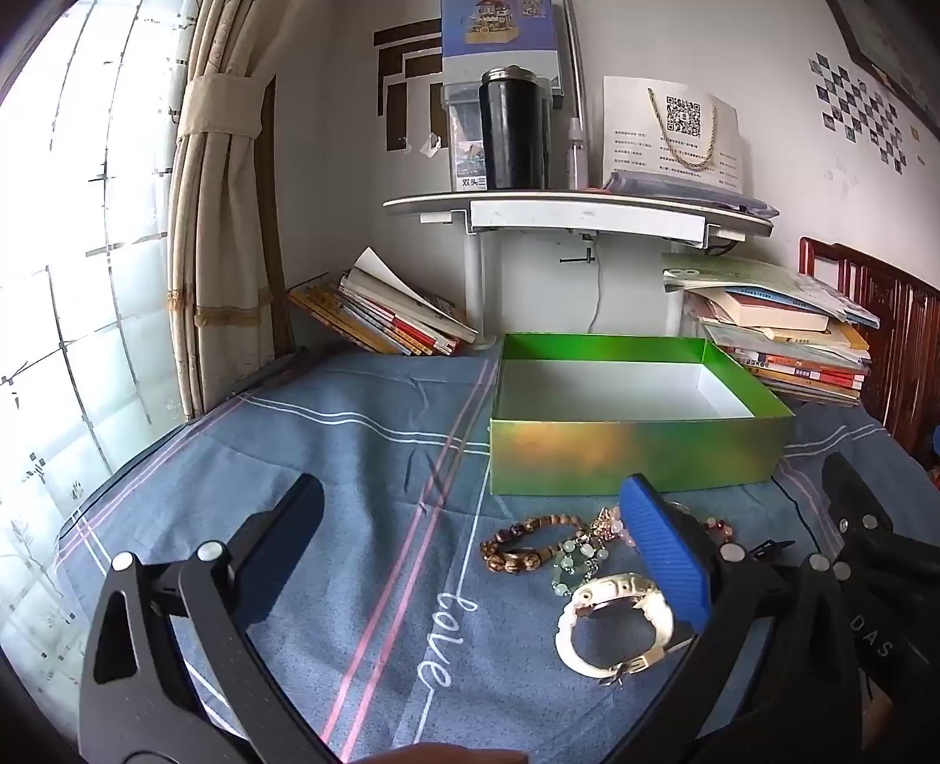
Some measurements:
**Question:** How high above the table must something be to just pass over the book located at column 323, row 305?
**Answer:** 11.2 centimetres.

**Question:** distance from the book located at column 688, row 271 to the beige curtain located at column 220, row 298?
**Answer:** 60.3 centimetres.

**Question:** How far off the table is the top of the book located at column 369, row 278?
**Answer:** 15.3 centimetres.

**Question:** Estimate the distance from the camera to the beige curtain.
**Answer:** 39.2 centimetres.

